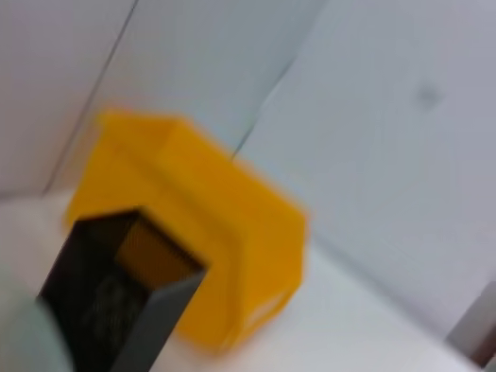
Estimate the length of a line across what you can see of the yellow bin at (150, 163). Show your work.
Physical size ≈ 23.2 cm
Edge pixels: (91, 156), (284, 305)
Apparent size = √((284 - 91)² + (305 - 156)²) = 244 px
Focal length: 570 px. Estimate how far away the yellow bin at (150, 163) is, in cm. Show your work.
Depth = focal length × physical size / apparent size = 570 × 23.2 / 244 = 54.2 cm
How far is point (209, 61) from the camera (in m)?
0.708
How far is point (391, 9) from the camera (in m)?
0.826
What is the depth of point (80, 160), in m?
0.614
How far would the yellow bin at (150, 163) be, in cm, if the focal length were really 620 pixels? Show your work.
Depth = focal length × physical size / apparent size = 620 × 23.2 / 244 = 59.0 cm
